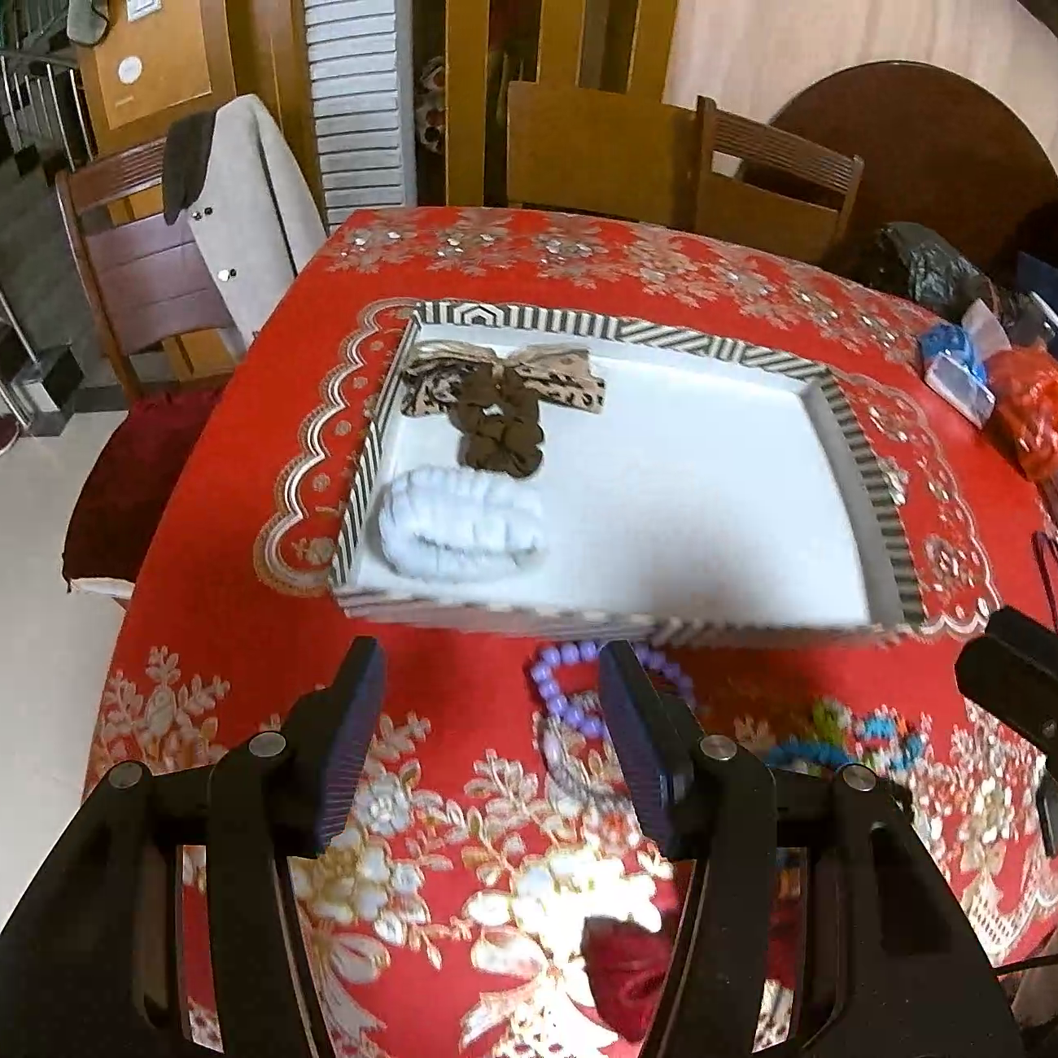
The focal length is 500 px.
[request] If the photo were flipped upside down, which of the brown scrunchie located at (502, 442) or the white coat located at (253, 218) would end up nearer the top edge?
[reply] the brown scrunchie
[request] If the white coat located at (253, 218) and the brown scrunchie located at (502, 442) got mixed up and traded places, where would the white coat located at (253, 218) sit relative to the brown scrunchie located at (502, 442) afterward, left or right?
[reply] right
[request] Starting at the white coat located at (253, 218) in the picture, which horizontal direction leads toward the leopard bow located at (557, 373), right or left?
[reply] right
[request] To make the white scrunchie located at (448, 523) as far from the camera as the white coat located at (253, 218), which way would the white scrunchie located at (448, 523) need to move, away from the camera or toward the camera?
[reply] away from the camera
